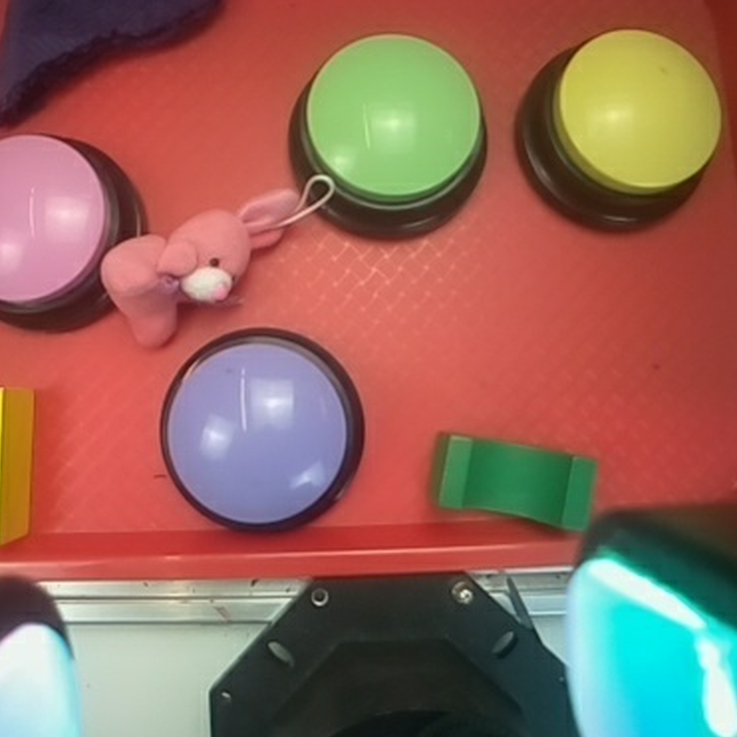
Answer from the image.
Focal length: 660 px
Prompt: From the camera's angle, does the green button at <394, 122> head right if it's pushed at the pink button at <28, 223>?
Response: no

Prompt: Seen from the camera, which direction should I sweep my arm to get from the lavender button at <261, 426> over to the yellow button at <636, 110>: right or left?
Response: right

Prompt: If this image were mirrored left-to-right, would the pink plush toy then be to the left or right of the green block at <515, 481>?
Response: right

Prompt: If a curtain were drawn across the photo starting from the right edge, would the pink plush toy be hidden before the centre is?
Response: no

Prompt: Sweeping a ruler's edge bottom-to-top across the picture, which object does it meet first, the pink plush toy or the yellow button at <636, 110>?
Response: the pink plush toy

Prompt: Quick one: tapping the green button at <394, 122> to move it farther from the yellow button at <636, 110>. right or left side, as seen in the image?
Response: right

